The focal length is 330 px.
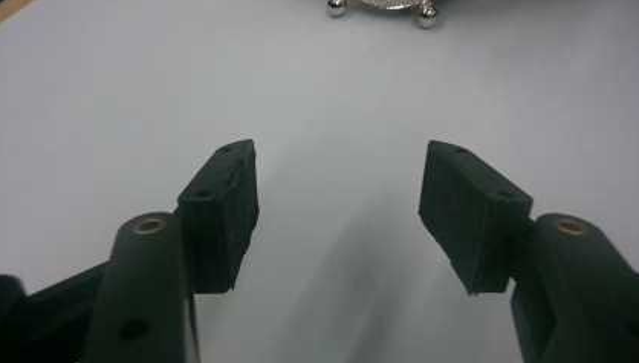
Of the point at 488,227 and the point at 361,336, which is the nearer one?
the point at 488,227

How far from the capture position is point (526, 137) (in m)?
0.148

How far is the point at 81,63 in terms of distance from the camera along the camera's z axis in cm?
23.0

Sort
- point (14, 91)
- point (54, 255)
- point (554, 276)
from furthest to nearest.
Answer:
point (14, 91) → point (54, 255) → point (554, 276)

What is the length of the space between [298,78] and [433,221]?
0.407 feet

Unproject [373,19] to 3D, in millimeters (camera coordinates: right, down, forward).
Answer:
(34, -103, 210)

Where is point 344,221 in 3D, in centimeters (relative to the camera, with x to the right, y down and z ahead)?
(1.1, 1.7, 14.0)

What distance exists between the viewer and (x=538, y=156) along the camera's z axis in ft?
0.466

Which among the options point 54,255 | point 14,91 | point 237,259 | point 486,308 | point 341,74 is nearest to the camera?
point 237,259

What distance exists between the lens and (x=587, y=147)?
14.1 cm

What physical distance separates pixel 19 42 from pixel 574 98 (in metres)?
0.377

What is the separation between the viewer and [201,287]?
0.262ft

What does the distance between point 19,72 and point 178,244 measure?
268 millimetres

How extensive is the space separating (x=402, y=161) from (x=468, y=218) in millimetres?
70

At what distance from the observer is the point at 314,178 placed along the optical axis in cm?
15.3

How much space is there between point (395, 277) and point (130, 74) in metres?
0.207

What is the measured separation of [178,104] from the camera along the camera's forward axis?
193mm

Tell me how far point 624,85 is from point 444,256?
0.125m

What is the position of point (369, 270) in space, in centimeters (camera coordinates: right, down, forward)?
(1.9, 3.4, 12.7)

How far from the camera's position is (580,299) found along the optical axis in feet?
0.177

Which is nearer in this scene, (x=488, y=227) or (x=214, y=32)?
(x=488, y=227)

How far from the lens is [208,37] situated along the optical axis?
0.736 feet
